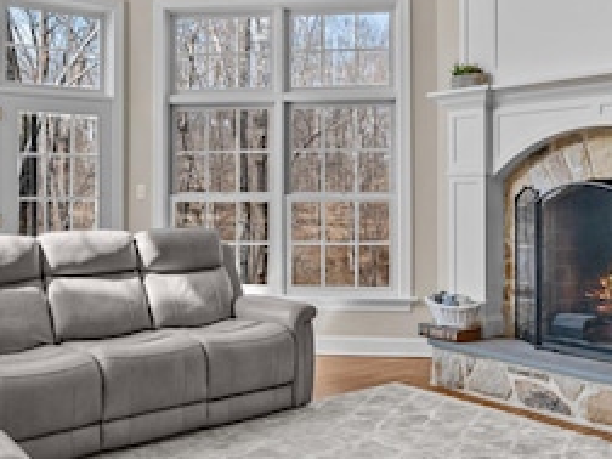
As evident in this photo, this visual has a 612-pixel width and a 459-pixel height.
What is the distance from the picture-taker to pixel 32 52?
555cm

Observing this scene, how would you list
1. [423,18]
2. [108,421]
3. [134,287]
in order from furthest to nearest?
1. [423,18]
2. [134,287]
3. [108,421]

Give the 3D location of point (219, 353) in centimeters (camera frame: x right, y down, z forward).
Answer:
(-44, 62, 400)

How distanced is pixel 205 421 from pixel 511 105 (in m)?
2.71

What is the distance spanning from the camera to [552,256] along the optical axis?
16.1 ft

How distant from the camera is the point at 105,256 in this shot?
4339mm

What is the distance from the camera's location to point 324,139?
5879mm

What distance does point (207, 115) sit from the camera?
595 centimetres

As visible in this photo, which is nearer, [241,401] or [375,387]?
[241,401]

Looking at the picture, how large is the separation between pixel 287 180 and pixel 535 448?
2.80 m

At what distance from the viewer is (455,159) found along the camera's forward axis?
208 inches

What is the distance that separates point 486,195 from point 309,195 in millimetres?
1374

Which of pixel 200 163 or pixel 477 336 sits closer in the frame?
pixel 477 336

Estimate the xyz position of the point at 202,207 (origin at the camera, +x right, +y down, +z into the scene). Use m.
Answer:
(-0.80, -0.18, 5.98)

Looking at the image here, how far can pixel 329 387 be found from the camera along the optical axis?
4883 mm

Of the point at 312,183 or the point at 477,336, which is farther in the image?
the point at 312,183

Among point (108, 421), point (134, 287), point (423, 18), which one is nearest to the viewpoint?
point (108, 421)

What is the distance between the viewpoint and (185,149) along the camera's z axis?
19.5 feet

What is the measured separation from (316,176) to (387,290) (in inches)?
39.3

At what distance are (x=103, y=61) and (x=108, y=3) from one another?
1.45ft

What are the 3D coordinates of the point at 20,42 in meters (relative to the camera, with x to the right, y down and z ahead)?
(-2.08, -1.36, 5.48)

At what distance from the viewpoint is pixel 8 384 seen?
334 cm

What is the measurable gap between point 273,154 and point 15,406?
9.95 ft
